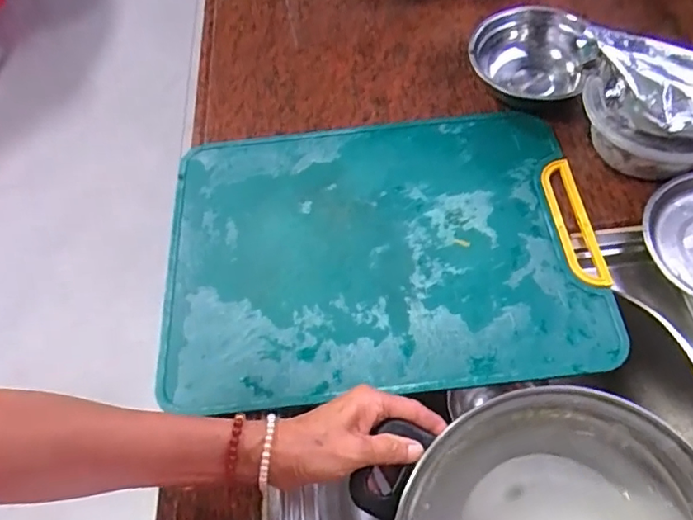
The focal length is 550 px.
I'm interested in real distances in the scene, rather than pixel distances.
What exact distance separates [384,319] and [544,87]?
0.352 m

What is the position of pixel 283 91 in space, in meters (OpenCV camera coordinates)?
(-0.075, -0.201, 0.657)

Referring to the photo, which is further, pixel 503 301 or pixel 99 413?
pixel 503 301

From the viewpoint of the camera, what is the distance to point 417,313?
1.585 feet

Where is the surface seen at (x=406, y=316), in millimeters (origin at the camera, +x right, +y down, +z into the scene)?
(53, 50, 483)

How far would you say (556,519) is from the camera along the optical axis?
16.54 inches

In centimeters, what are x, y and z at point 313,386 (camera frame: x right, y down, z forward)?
(-2.7, 10.5, 45.7)

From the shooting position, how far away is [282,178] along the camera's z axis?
57.9 cm

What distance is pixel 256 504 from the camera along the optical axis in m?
0.421

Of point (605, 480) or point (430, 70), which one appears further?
point (430, 70)

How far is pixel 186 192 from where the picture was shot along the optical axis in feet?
1.922

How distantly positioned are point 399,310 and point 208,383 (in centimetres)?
17.4

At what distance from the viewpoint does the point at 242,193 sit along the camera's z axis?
0.581 meters

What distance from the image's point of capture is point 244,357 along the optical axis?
48.0 cm

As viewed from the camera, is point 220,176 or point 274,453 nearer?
point 274,453

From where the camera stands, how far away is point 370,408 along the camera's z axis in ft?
1.269

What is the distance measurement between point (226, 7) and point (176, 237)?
36.4cm

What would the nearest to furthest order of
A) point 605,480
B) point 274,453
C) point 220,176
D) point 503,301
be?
point 274,453, point 605,480, point 503,301, point 220,176

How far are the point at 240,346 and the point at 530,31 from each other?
18.35 inches

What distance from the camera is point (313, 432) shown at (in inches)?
14.66

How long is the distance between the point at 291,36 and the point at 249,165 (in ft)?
0.694

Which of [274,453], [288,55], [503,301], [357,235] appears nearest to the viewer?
[274,453]

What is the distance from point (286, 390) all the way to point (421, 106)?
1.180ft
